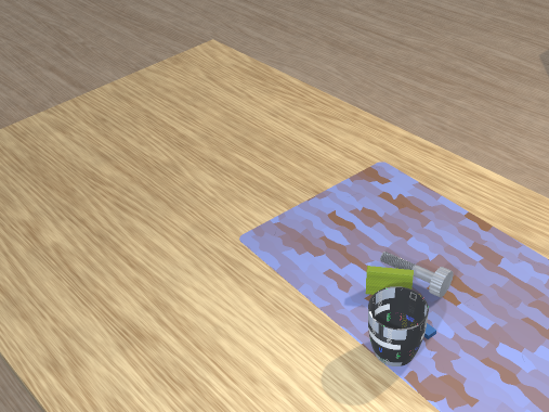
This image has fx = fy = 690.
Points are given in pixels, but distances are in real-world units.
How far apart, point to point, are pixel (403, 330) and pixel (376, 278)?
around 18 cm

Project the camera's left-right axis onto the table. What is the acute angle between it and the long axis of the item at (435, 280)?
around 38°

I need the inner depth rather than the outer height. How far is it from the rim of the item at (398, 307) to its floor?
around 9 cm

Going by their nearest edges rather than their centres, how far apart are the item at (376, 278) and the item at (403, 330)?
around 7 cm

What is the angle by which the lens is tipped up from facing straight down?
around 52°

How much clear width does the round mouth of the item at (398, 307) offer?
around 8 cm

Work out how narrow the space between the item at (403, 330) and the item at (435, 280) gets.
around 9 cm

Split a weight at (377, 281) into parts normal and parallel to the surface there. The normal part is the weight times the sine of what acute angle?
around 0°

